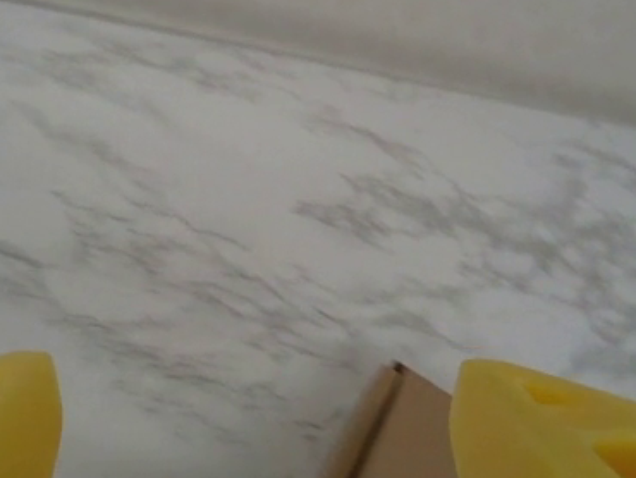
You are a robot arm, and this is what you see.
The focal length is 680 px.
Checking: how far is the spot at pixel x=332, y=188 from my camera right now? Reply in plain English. Somewhere near 47.4 cm.
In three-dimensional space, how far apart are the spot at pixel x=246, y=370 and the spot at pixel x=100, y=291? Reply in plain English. I get 9.1 cm.
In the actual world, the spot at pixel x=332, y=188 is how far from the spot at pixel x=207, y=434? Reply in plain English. Around 20.1 cm.
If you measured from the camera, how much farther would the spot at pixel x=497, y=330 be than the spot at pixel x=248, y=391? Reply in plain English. Depth difference is 8.4 cm.
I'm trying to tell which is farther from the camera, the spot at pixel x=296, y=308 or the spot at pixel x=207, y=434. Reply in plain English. The spot at pixel x=296, y=308 is further away.
